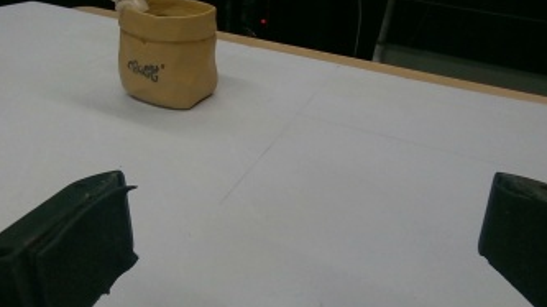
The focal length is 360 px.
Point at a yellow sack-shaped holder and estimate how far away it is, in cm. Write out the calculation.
Pixel: (168, 71)
Opposite edges: (119, 51), (214, 51)
Size in pixels = 214 - 119 = 95 px
Physical size: about 7.8 cm
Depth = focal length * physical size / size in pixels = 360 * 7.8 / 95 = 29.6 cm
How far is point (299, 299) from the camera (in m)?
0.165
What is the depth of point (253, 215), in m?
0.208
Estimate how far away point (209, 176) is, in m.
0.235
